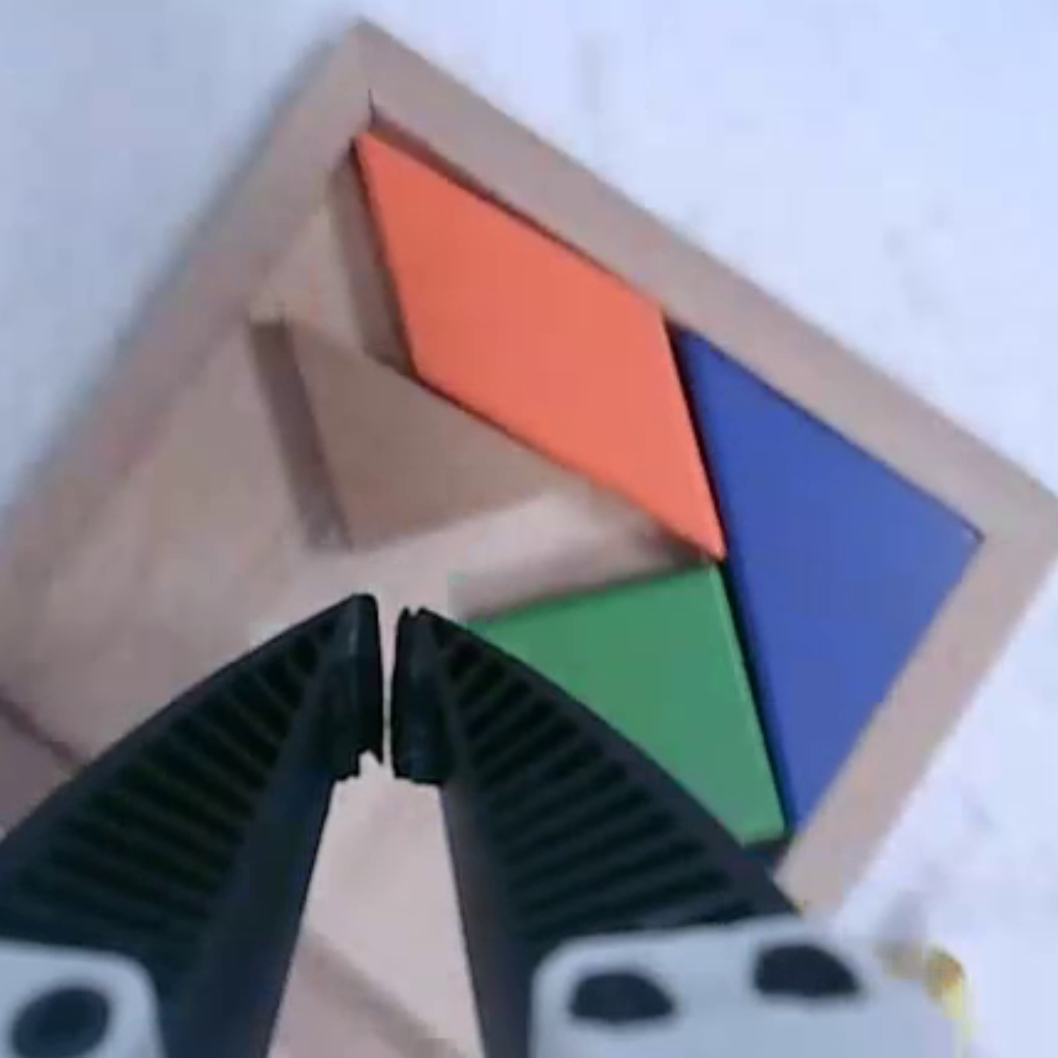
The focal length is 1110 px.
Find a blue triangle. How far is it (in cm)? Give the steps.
Pixel: (844, 557)
Edges: (732, 579), (969, 526)
Size in the image = √((969 - 732)² + (579 - 526)²) = 243 px
True size ≈ 3.3 cm
Depth = focal length × true size / size in the image = 1110 × 3.3 / 243 = 15.1 cm
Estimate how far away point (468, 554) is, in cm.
15.9
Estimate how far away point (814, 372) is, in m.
0.154
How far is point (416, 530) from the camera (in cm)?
15.6
